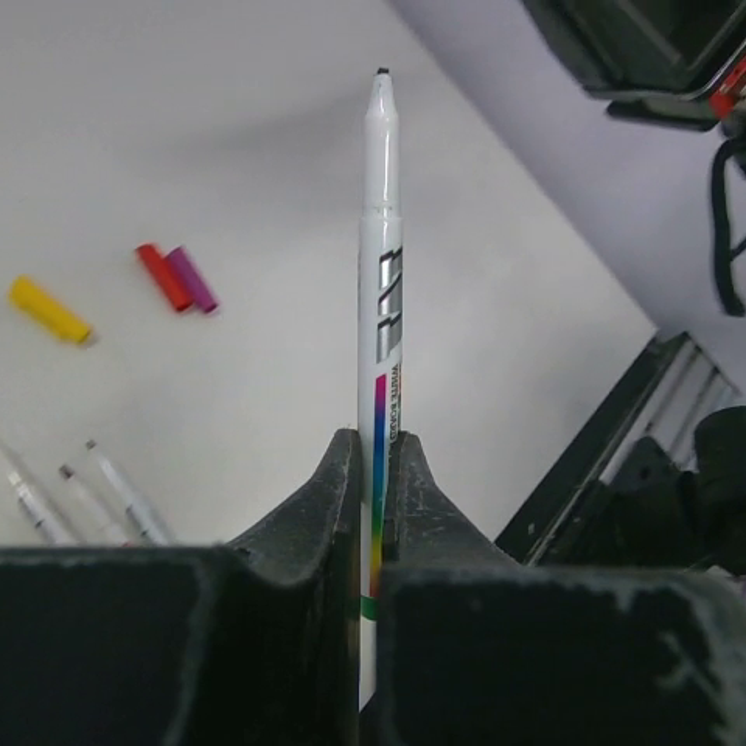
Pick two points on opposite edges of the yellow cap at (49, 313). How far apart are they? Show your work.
Real size ≈ 4.4 cm
Edges: (13, 284), (85, 343)
Apparent size = √((85 − 13)² + (343 − 284)²) = 93 px
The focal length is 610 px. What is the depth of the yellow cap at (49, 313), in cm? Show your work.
Distance = focal length × real size / apparent size = 610 × 4.4 / 93 = 28.9 cm
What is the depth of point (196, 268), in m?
0.362
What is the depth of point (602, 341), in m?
0.571
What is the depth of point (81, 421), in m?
0.287
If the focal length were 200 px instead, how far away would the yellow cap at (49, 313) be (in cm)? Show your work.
Distance = focal length × real size / apparent size = 200 × 4.4 / 93 = 9.5 cm
